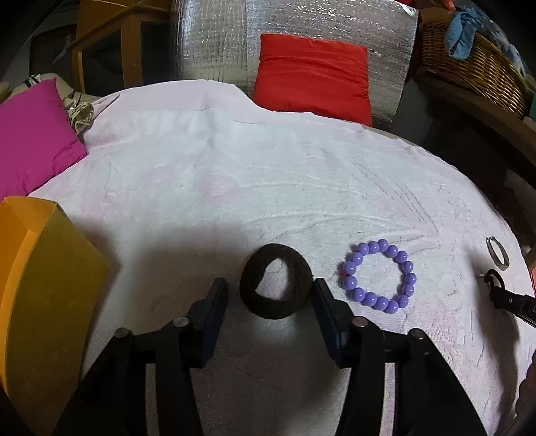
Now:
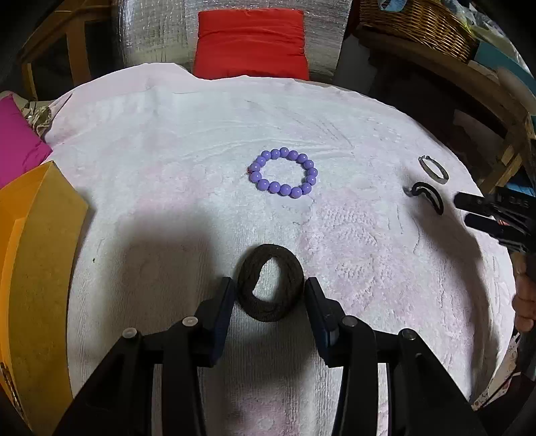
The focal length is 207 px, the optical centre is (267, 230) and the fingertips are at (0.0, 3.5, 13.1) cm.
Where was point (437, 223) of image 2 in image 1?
[496, 320]
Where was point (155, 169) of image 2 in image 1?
[208, 234]
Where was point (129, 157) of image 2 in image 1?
[173, 199]
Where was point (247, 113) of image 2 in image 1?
[323, 167]
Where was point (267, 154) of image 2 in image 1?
[365, 248]
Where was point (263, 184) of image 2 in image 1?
[358, 295]
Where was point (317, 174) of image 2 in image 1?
[415, 281]
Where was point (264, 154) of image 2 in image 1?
[361, 248]
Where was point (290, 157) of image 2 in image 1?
[389, 254]
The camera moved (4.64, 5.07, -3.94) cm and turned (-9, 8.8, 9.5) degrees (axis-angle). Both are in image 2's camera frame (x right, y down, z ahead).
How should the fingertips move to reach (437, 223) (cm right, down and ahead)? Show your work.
Match in image 1: (496, 320)
Lens distortion: too large to triangulate
Depth by eye ≈ 18.1 cm
Right of the camera ≈ 20.0 cm
Down from the camera ≈ -0.8 cm
Offset = (right, down, depth) - fingertips = (20.0, -0.8, 18.1) - (0.0, 3.5, 13.1) = (20.0, -4.3, 5.0) cm
Would the fingertips close on that exact spot? no
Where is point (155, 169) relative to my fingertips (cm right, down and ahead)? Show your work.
Match in image 1: (208, 234)
Lens distortion: too large to triangulate
Depth by eye ≈ 18.2 cm
Right of the camera ≈ -11.5 cm
Down from the camera ≈ -6.2 cm
Offset = (right, down, depth) - fingertips = (-11.5, -6.2, 18.2) - (0.0, 3.5, 13.1) = (-11.5, -9.7, 5.1) cm
Would the fingertips close on that exact spot? no
